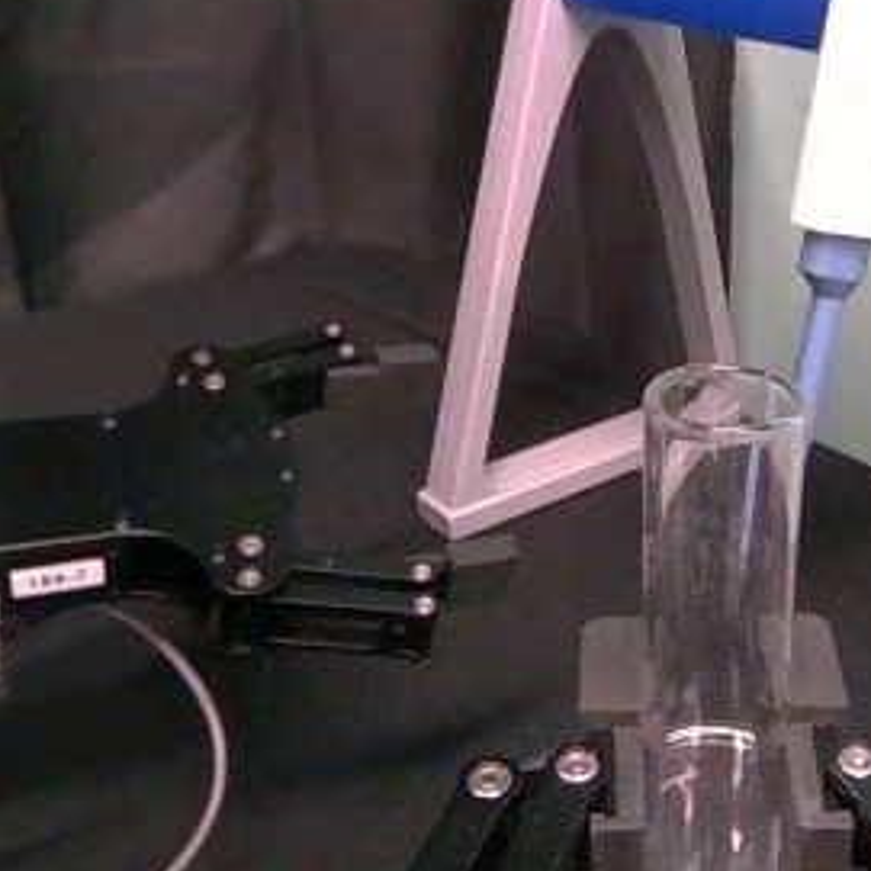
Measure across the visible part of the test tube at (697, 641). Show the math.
True size: about 1.6 cm
Opposite edges: (647, 641), (789, 641)
Apparent size = 789 - 647 = 142 px
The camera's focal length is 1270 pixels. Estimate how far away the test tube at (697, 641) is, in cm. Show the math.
Distance = focal length * true size / apparent size = 1270 * 1.6 / 142 = 14.3 cm
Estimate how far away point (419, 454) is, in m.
0.565
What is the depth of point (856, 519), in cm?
52.3
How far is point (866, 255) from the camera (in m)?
0.342
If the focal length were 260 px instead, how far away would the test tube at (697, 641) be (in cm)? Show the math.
Distance = focal length * true size / apparent size = 260 * 1.6 / 142 = 2.9 cm
